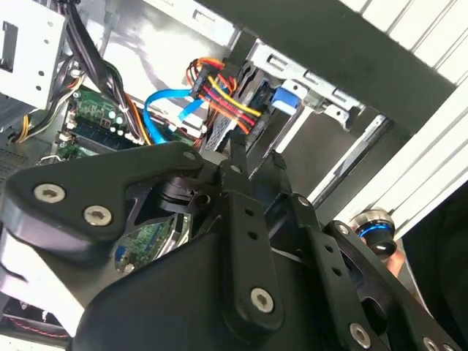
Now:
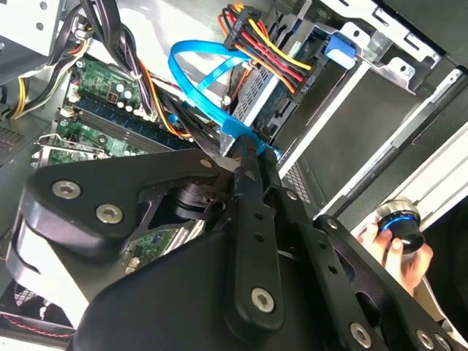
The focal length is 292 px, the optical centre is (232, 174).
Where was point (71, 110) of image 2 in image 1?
[69, 134]
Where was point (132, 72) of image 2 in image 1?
[120, 106]
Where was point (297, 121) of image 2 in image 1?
[256, 154]
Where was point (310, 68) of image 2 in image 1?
[260, 114]
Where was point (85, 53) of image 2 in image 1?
[81, 85]
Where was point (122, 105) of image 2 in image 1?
[114, 130]
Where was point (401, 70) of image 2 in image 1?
[337, 114]
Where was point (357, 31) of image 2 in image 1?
[296, 86]
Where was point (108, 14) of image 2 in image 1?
[95, 67]
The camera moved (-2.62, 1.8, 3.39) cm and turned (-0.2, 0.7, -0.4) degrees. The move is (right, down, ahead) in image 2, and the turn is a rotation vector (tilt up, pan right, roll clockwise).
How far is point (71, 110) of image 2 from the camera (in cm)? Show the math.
Same point in image 1: (69, 134)
Lens distortion: small
Corrected for the turn = (69, 134) rotated by (0.2, -0.7, 0.4) degrees = (64, 132)
Parallax in y = 132 - 110 = 22 px
Pixels from centre = 132 - 174 = -42 px
Depth = (focal length * move down - pixels from centre * move ahead) / parallax = (292 * 1.8 - (-42) * 3.39) / 22 = (525.6 - (-142.38)) / 22 = 667.98 / 22 = 30.4 cm
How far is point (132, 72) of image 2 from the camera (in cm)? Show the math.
Same point in image 1: (120, 106)
Lens distortion: small
Corrected for the turn = (120, 106) rotated by (0.2, -0.7, 0.4) degrees = (116, 104)
Parallax in y = 104 - 72 = 32 px
Pixels from centre = 104 - 174 = -70 px
Depth = (focal length * move down - pixels from centre * move ahead) / parallax = (292 * 1.8 - (-70) * 3.39) / 32 = (525.6 - (-237.3)) / 32 = 762.9 / 32 = 23.8 cm
